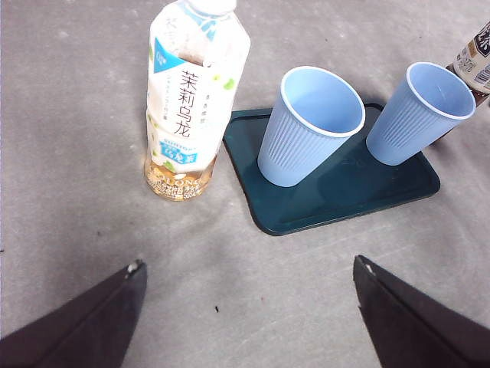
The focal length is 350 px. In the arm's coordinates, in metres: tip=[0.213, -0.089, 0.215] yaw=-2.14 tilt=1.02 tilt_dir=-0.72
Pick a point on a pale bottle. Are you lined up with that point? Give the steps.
Pale bottle: pixel (191, 99)
Where the gripper would land if it went straight down: (193, 367)
Offset right in the picture ≈ -0.031 m
Offset up in the picture ≈ 0.134 m
Picture right, in the arm's axes = (cos(yaw), sin(yaw)) = (cos(-2.14), sin(-2.14)) = (-0.539, -0.842)
Picture up, in the arm's axes = (-sin(yaw), cos(yaw)) = (0.842, -0.539)
Move = offset right × picture right + offset up × picture up = -0.031 × (-0.539, -0.842) + 0.134 × (0.842, -0.539) = (0.130, -0.046) m
Goal = tip + move = (0.213, -0.089) + (0.130, -0.046) = (0.343, -0.135) m
Length of the move = √(0.130² + (-0.046)²) = 0.138 m
Lined up (within 0.02 m)? 0.138 ≥ 0.02, so no
